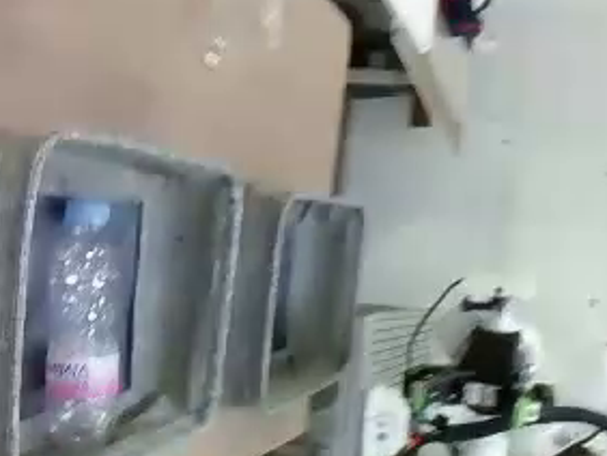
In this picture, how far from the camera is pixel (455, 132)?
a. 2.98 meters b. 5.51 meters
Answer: a
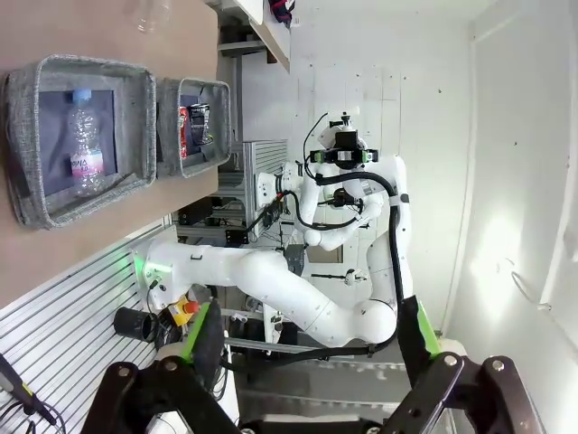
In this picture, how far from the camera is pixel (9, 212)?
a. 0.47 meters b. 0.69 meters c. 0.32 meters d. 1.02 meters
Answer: c
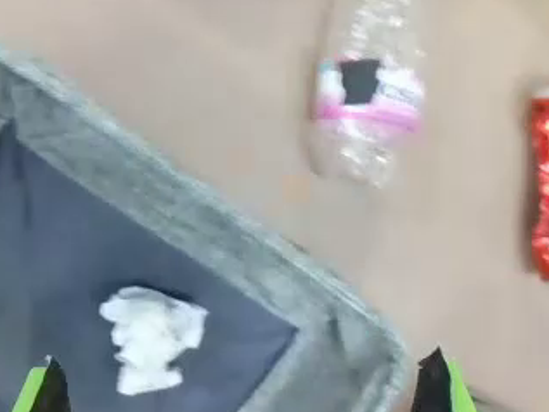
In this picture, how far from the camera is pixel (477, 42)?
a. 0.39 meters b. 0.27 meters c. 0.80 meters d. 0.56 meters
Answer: a
